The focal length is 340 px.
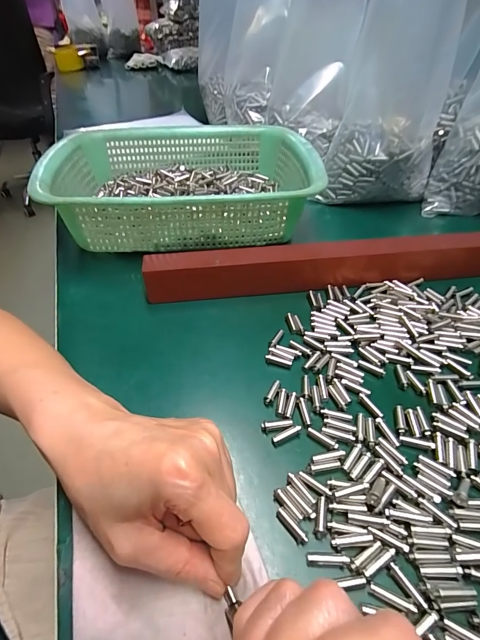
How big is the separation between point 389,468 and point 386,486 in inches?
0.45

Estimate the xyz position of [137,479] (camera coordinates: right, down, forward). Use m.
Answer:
(-0.044, 0.069, 0.145)

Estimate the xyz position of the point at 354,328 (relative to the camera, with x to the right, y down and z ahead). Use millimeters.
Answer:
(99, 8, 297)

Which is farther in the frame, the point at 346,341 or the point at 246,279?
the point at 246,279

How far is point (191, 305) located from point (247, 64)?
52.0 cm

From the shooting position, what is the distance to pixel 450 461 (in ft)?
0.687

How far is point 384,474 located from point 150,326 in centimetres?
21.8

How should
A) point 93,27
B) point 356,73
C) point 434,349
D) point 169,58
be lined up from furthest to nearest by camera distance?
point 93,27 > point 169,58 > point 356,73 > point 434,349

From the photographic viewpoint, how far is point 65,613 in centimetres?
15.8

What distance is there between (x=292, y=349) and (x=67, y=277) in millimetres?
243

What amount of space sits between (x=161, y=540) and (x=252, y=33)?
0.723 m

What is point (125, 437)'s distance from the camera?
164mm

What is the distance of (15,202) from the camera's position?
2.341m

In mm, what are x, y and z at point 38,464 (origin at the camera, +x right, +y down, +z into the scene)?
(-362, 261, 604)

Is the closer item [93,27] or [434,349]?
[434,349]

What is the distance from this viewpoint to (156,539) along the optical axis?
155mm

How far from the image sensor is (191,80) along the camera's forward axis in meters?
1.215

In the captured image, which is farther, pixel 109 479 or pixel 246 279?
pixel 246 279

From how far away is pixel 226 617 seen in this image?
156 mm

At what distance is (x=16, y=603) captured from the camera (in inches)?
11.47

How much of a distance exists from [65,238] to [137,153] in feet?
0.623

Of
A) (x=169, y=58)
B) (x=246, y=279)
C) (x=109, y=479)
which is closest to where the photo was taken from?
(x=109, y=479)

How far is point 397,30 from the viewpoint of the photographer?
1.256ft
